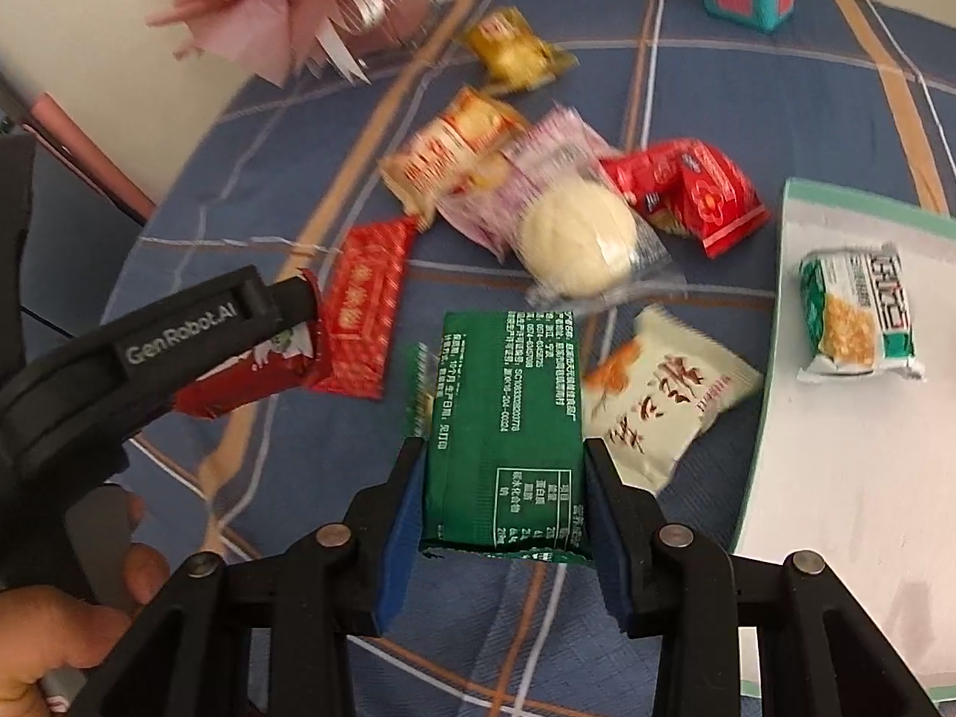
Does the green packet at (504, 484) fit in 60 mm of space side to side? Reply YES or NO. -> YES.
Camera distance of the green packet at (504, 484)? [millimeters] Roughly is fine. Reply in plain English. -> Seen from the camera, the green packet at (504, 484) lies at a depth of 107 mm.
